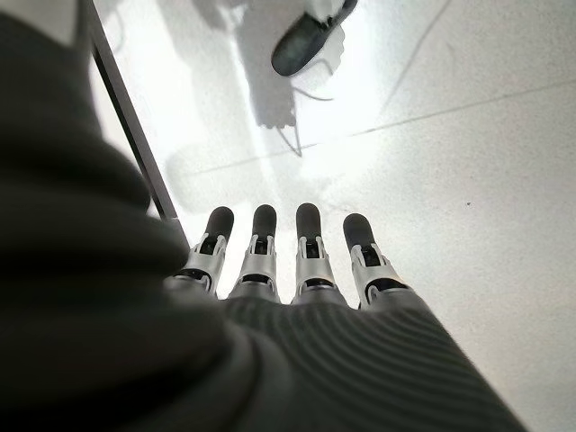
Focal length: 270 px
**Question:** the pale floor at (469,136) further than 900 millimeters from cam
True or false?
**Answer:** false

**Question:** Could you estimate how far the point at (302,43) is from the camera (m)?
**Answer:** 0.462 meters.

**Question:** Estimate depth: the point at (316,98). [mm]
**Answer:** The point at (316,98) sits about 513 millimeters away.

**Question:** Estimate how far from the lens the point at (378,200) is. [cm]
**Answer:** Roughly 55.3 centimeters from the viewpoint.

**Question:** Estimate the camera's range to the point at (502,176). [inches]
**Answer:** Roughly 19.5 inches.

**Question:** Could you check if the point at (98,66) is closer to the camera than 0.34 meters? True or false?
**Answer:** false

